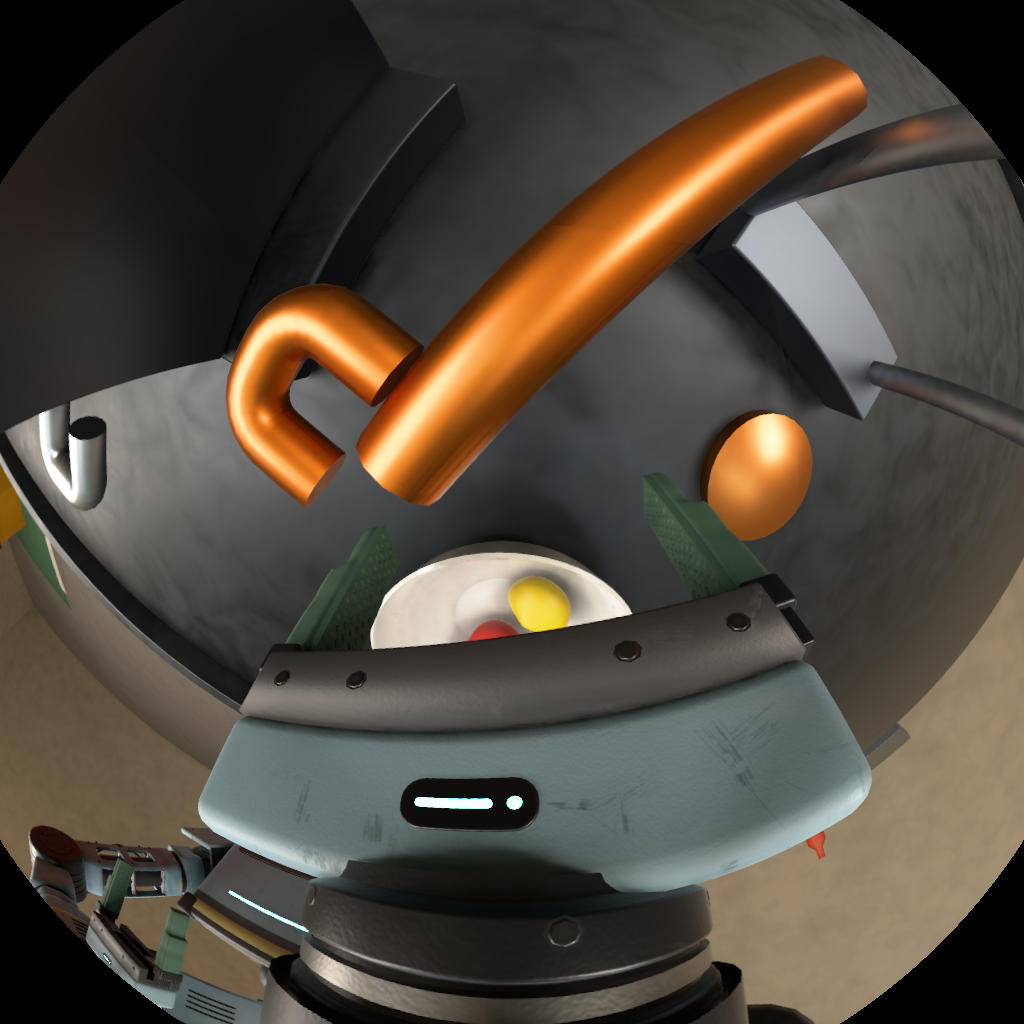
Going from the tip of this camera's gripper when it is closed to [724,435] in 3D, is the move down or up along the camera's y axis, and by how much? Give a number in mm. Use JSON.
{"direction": "up", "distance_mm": 50}

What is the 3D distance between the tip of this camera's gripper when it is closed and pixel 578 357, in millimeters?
98

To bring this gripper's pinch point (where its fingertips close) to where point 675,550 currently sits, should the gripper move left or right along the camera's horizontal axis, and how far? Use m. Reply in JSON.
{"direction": "right", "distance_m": 0.054}

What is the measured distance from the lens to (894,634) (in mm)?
307

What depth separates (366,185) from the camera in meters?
0.11

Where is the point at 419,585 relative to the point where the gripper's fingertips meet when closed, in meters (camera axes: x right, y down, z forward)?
(-0.060, 0.043, 0.074)

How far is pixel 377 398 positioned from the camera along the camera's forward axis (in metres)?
0.07

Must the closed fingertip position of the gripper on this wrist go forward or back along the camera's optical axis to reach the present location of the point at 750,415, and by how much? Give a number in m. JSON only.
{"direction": "forward", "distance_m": 0.033}

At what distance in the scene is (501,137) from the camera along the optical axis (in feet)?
0.41

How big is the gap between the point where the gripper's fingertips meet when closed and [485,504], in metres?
0.07

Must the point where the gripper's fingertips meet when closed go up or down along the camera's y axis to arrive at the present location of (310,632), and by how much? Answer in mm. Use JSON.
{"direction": "down", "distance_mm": 33}

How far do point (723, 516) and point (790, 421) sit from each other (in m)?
0.08

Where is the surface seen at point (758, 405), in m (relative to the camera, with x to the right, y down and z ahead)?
(0.156, -0.067, 0.189)

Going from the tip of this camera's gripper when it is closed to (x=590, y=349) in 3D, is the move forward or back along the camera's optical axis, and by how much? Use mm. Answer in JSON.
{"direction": "forward", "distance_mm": 28}

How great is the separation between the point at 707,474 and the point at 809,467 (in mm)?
84

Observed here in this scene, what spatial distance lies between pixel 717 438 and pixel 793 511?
87mm

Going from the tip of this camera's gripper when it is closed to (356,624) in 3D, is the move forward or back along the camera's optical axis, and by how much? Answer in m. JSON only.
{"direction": "back", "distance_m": 0.038}

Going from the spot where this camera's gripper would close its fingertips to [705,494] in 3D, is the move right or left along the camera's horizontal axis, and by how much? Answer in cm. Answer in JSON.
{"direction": "right", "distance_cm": 12.1}

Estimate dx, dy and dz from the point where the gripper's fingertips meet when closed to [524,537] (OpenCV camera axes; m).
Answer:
(0.007, 0.012, 0.080)

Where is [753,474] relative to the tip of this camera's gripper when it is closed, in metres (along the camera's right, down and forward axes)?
(0.146, -0.027, 0.036)
